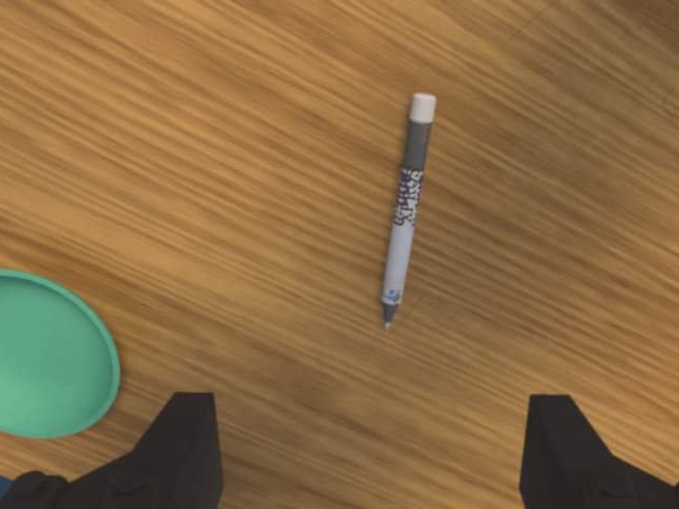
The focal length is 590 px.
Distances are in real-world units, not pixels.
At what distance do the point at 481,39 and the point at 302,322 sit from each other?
5.74 inches

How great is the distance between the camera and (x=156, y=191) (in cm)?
25.8

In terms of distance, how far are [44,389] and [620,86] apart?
29.6 cm

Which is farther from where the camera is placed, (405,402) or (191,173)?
(405,402)

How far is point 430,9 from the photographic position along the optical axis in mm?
223

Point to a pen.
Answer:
(407,202)

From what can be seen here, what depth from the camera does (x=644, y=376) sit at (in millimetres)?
276

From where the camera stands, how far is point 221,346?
0.286m

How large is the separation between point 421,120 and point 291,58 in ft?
0.187

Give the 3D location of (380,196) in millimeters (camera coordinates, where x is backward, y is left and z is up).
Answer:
(-252, -18, 25)

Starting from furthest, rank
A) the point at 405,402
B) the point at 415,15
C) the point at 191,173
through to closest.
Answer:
the point at 405,402
the point at 191,173
the point at 415,15

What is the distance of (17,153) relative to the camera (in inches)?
10.09

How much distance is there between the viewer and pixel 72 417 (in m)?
0.290

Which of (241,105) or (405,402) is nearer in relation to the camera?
(241,105)

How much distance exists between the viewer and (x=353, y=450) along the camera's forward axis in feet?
0.997

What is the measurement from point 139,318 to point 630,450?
0.253 m

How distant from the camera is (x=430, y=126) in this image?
232 millimetres

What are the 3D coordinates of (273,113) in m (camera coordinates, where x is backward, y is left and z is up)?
(-0.242, 0.027, 0.057)

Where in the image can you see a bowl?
(20, 353)
